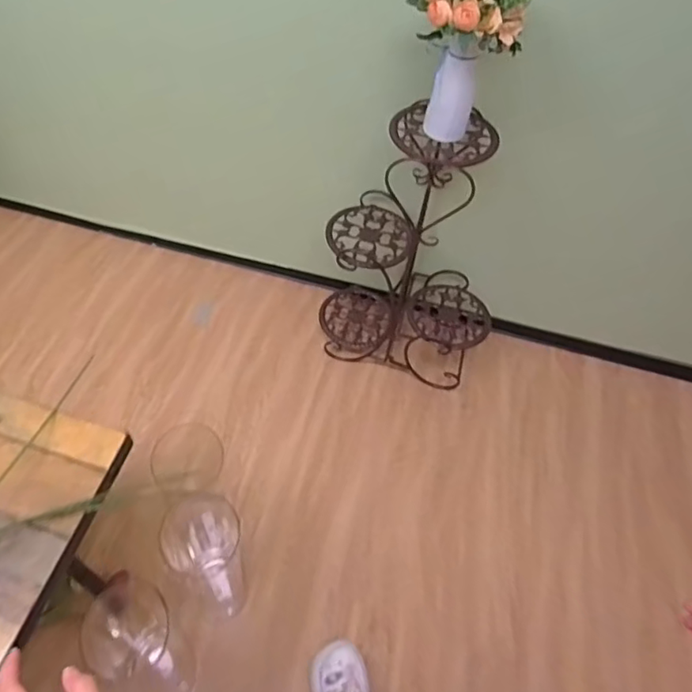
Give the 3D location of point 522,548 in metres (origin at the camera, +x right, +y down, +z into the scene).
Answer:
(0.394, 0.450, 1.441)

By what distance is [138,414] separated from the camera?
5.080 ft

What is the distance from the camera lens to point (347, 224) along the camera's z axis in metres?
1.47

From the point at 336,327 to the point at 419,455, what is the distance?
16.67 inches

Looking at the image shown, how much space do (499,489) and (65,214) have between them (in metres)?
1.71

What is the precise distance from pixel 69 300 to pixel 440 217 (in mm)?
1202

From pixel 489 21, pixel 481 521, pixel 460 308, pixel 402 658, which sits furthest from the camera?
pixel 460 308

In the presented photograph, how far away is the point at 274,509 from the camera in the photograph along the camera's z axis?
1.47m

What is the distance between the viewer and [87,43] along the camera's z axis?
1568 mm

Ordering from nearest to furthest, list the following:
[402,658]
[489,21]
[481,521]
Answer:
[489,21], [402,658], [481,521]

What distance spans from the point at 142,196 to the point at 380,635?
1.50m

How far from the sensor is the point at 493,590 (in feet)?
4.58

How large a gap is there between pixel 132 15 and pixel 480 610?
1.79m

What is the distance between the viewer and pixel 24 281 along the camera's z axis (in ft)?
5.87

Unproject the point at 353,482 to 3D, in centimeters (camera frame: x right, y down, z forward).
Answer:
(1.0, 33.6, 153.4)

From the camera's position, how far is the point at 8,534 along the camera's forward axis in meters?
0.73

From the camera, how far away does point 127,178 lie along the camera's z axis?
1.87 metres

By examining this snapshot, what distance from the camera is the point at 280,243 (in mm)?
1833

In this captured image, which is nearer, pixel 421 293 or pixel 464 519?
pixel 464 519

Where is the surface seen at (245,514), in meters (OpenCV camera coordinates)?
(-0.257, 0.404, 1.455)

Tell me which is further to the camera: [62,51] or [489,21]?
[62,51]

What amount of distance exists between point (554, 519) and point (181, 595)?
895 mm

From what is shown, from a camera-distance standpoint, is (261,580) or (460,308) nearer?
(261,580)
